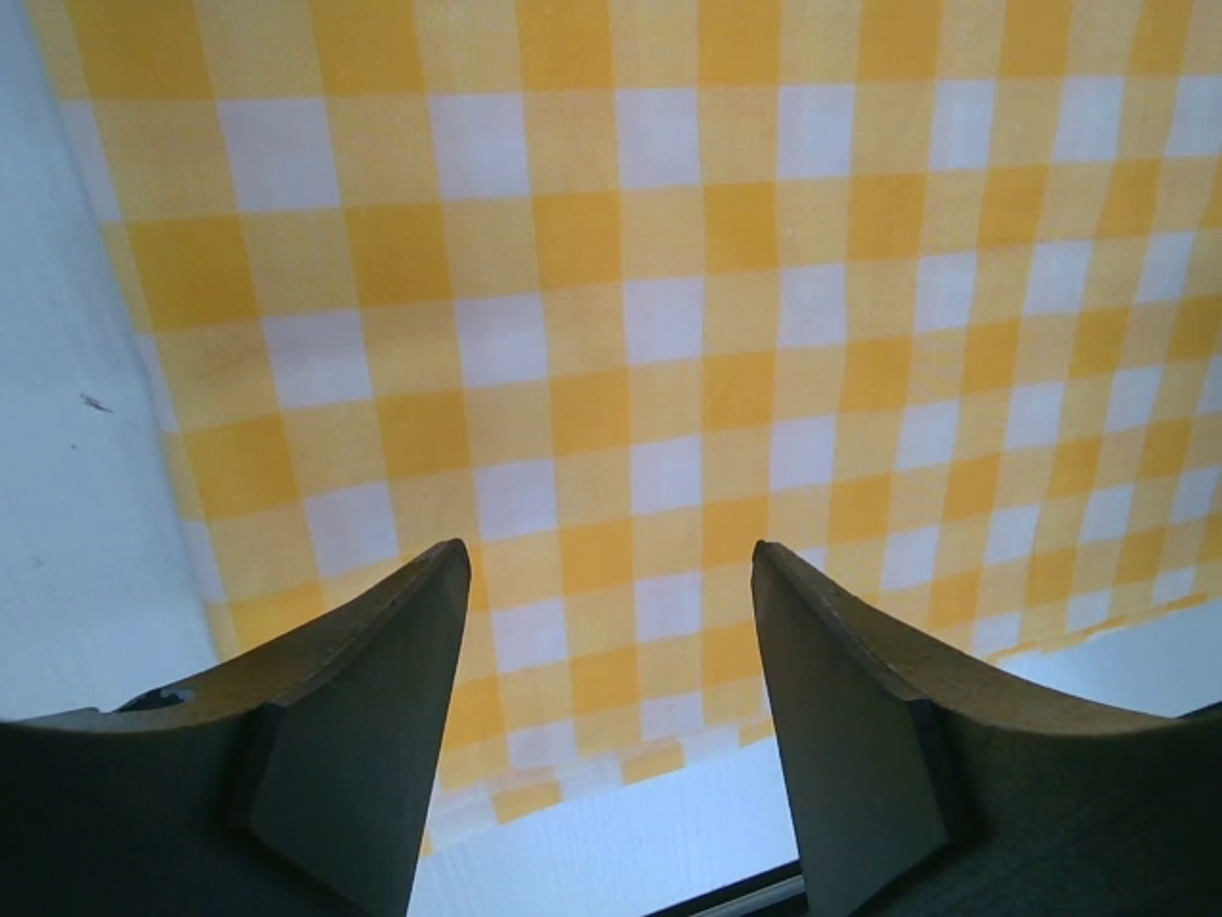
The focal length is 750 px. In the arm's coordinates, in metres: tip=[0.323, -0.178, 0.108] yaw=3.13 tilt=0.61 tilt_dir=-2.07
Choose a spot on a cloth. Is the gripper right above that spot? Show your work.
Cloth: pixel (608, 291)
Going straight down, the gripper lands at: (522, 429)
Offset right in the image ≈ 0.028 m
Offset up in the image ≈ 0.040 m
Image right, in the arm's axes = (cos(yaw), sin(yaw)) = (cos(3.13), sin(3.13)) = (-1.000, 0.012)
Image up, in the arm's axes = (-sin(yaw), cos(yaw)) = (-0.012, -1.000)
Move = offset right * image right + offset up * image up = 0.028 * (-1.000, 0.012) + 0.040 * (-0.012, -1.000) = (-0.028, -0.040) m
Target = tip + move = (0.323, -0.178) + (-0.028, -0.040) = (0.295, -0.218) m
Distance to move = sqrt((-0.028)^2 + (-0.040)^2) = 0.049 m
Lined up (within 0.02 m)? 0.049 >= 0.02, so no
